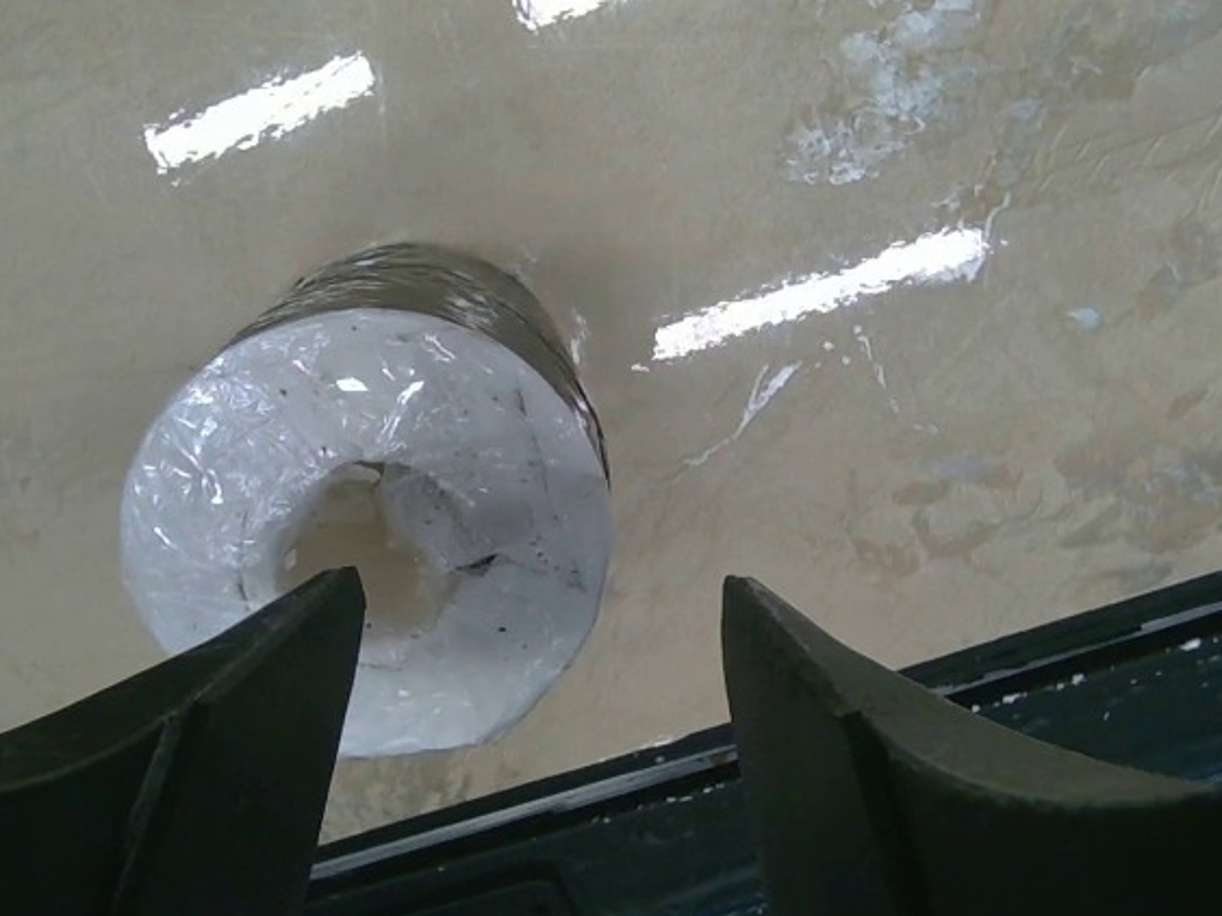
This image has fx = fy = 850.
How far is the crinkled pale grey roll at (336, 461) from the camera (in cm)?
16.5
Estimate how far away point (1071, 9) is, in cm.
23.1
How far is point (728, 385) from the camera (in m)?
0.266
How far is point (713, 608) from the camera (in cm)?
29.5
